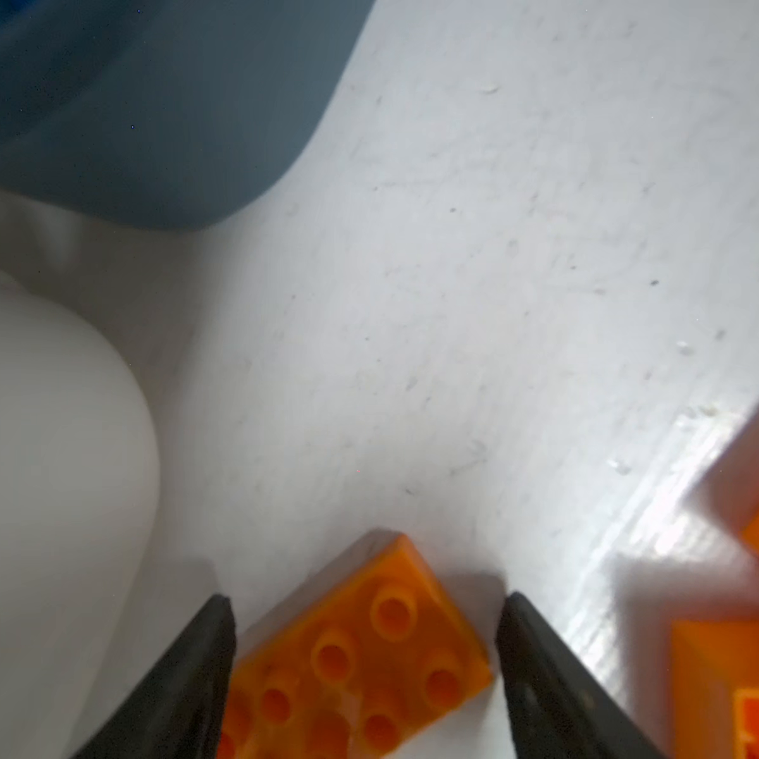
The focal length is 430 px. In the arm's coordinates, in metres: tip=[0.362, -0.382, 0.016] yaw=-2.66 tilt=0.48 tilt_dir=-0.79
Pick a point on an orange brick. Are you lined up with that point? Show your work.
Orange brick: pixel (349, 657)
Where the gripper would land: (359, 616)
Offset right in the image: about -0.002 m
Offset up in the image: about -0.007 m
Image right, in the arm's axes = (cos(yaw), sin(yaw)) = (cos(-2.66), sin(-2.66)) = (-0.886, -0.463)
Image up, in the arm's axes = (-sin(yaw), cos(yaw)) = (0.463, -0.886)
Move = offset right * image right + offset up * image up = -0.002 * (-0.886, -0.463) + (-0.007) * (0.463, -0.886) = (-0.001, 0.007) m
Target = tip + move = (0.362, -0.382) + (-0.001, 0.007) = (0.361, -0.375) m
Length of the move = sqrt((-0.001)^2 + 0.007^2) = 0.007 m
Lined up (within 0.02 m)? 0.007 < 0.02, so yes
